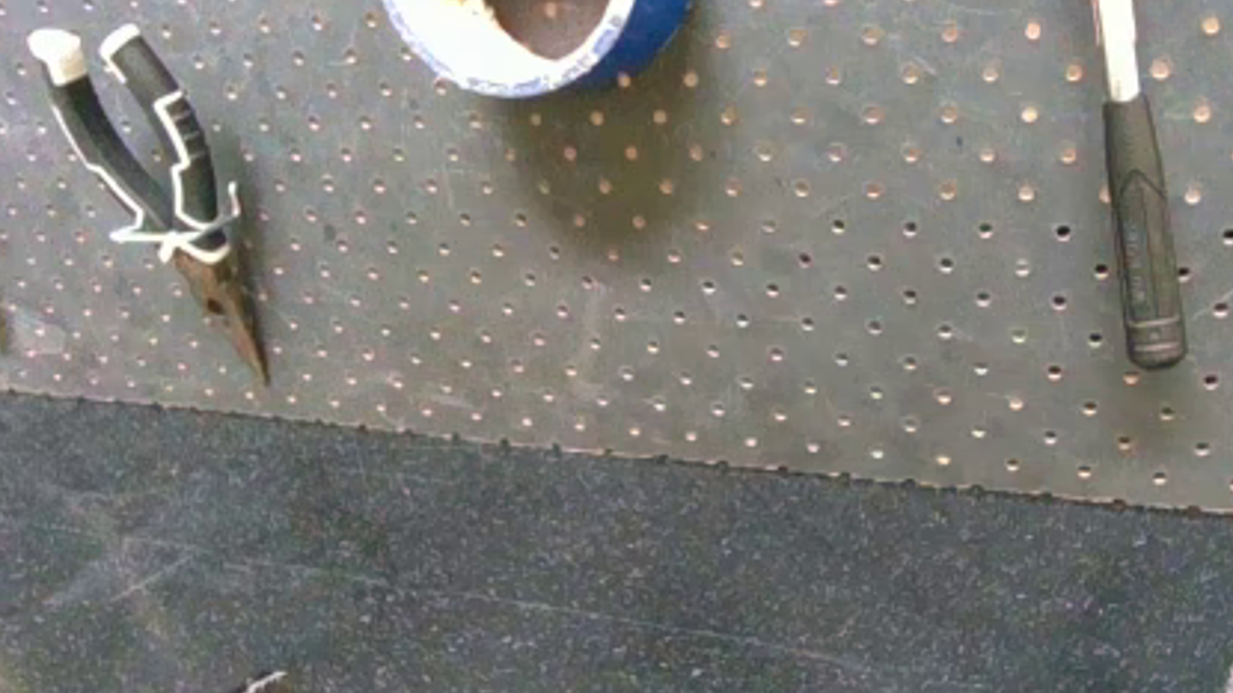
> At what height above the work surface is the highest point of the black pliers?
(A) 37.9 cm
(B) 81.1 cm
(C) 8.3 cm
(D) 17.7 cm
D
